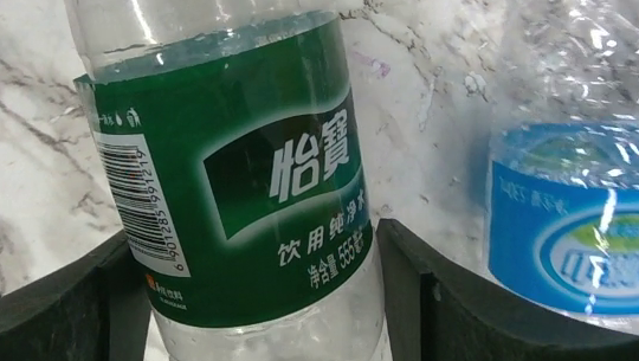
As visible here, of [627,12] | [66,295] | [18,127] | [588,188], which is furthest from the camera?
[18,127]

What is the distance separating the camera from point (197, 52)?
90mm

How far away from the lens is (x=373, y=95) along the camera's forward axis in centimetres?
18.6

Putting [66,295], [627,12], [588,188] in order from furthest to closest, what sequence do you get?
1. [627,12]
2. [588,188]
3. [66,295]

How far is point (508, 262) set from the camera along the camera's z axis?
0.159m

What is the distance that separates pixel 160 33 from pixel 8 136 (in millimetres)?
140

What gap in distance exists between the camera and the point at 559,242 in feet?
0.471

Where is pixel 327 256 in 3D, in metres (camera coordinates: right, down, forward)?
(0.001, 0.016, 0.110)

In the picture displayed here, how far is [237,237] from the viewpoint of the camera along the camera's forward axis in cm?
9.9

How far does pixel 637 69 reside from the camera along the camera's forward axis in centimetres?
17.9

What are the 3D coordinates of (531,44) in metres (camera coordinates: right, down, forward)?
(0.072, -0.047, 0.177)

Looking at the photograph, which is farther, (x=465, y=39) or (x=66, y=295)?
(x=465, y=39)

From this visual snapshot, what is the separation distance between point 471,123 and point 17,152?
0.585 feet

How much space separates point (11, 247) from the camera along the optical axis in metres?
0.218

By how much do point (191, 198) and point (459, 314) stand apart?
51 mm

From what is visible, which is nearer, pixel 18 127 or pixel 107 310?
pixel 107 310

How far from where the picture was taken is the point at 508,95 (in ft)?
0.604

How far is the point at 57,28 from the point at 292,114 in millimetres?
131

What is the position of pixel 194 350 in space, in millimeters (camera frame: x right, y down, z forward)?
(-28, 38, 113)

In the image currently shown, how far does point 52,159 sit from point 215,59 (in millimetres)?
145

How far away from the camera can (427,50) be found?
0.179 m

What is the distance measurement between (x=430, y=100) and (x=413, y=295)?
98mm

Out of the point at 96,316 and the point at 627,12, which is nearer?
the point at 96,316
